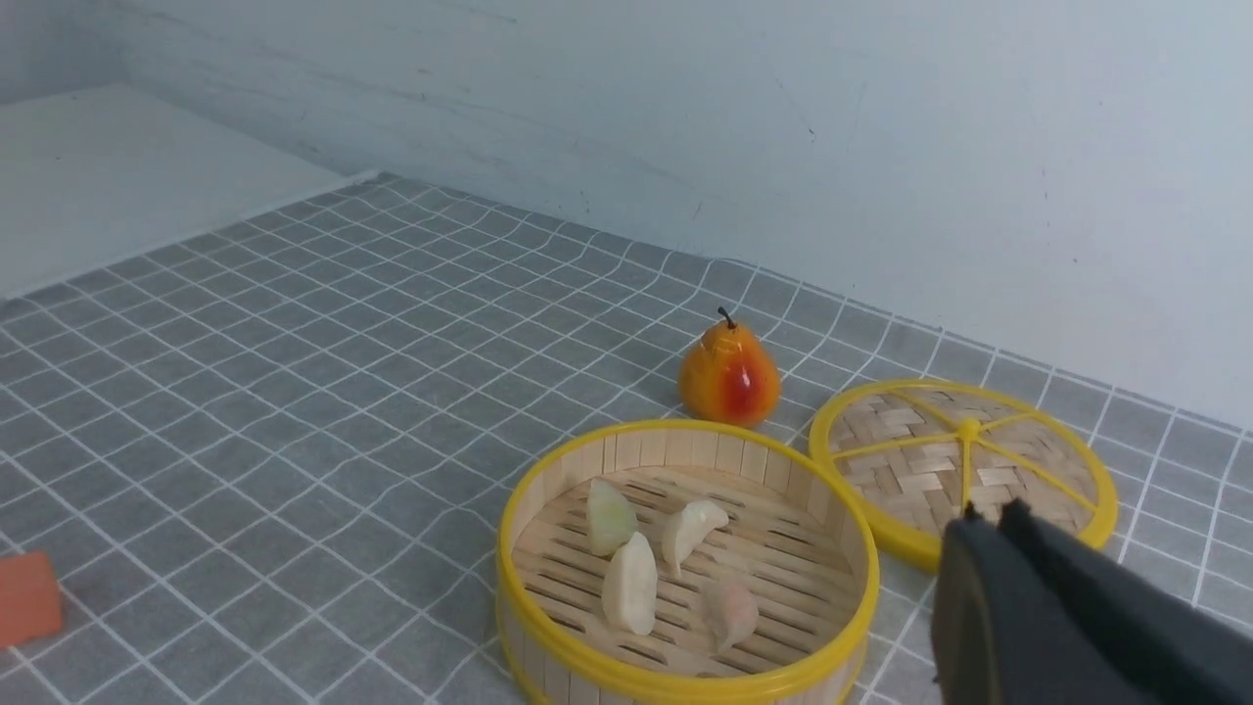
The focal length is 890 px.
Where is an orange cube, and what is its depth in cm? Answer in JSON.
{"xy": [27, 581], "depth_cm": 51.0}
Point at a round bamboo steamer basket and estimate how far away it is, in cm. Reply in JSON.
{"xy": [794, 544], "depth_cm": 57.2}
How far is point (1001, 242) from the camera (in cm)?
76.6
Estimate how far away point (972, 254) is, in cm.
78.5
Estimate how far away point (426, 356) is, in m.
0.776
